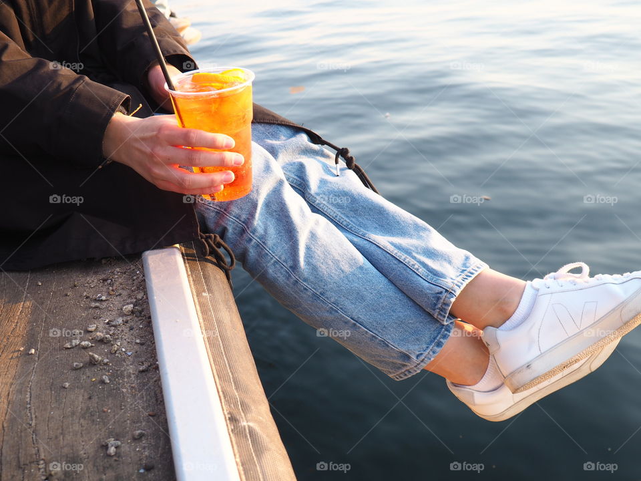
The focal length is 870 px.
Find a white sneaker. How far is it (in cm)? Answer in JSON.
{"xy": [523, 399], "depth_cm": 97.5}
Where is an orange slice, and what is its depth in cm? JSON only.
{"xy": [218, 79], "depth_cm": 84.2}
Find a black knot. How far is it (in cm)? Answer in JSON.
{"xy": [217, 253], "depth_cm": 93.4}
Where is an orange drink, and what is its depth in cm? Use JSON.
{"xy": [220, 116], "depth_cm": 83.8}
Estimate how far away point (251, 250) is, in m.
0.914
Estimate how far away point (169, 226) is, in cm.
92.3
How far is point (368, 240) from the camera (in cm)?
92.7
